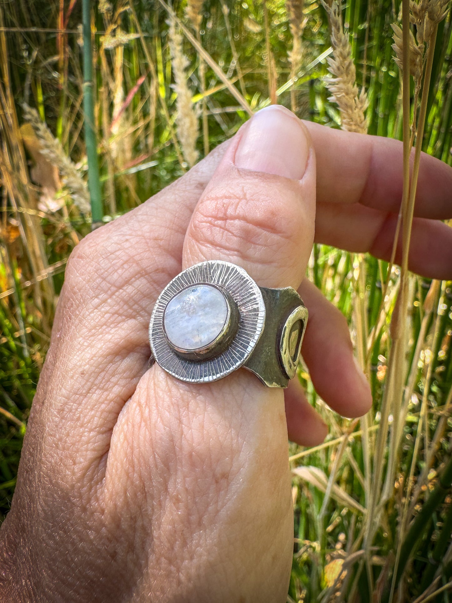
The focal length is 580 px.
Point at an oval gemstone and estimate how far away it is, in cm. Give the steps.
Pixel: (195, 317)
Opposite edges: (171, 343), (220, 291)
Apparent span = sqrt((220 - 171)**2 + (343 - 291)**2) = 71 px
Real span ~ 1.2 cm
Distance = focal length * real span / apparent span = 580 * 1.2 / 71 = 9.8 cm
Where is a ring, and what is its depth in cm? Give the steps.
Pixel: (226, 326)
Opposite edges: (151, 317), (303, 334)
Apparent span = sqrt((303 - 151)**2 + (334 - 317)**2) = 153 px
Real span ~ 2.6 cm
Distance = focal length * real span / apparent span = 580 * 2.6 / 153 = 9.9 cm
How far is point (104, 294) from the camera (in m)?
0.113
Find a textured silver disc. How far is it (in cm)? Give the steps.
Pixel: (238, 343)
Opposite edges: (176, 377), (244, 270)
Apparent span = sqrt((244 - 176)**2 + (377 - 270)**2) = 127 px
Real span ~ 2.1 cm
Distance = focal length * real span / apparent span = 580 * 2.1 / 127 = 9.6 cm
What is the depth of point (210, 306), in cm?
9.5
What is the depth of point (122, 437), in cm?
10.0
